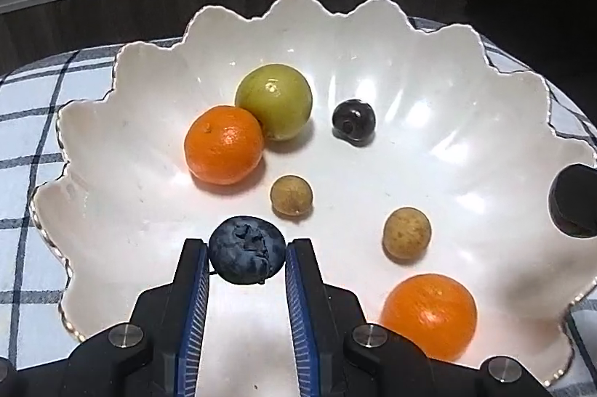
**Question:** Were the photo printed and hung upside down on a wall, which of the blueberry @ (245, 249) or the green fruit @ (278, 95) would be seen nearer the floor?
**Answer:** the green fruit

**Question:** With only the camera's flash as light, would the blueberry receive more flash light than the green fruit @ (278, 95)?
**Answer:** yes

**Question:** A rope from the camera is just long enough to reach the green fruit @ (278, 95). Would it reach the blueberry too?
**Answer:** yes

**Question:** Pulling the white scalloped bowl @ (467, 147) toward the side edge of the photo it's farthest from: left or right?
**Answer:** left

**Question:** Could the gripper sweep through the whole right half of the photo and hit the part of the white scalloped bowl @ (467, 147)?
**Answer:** yes

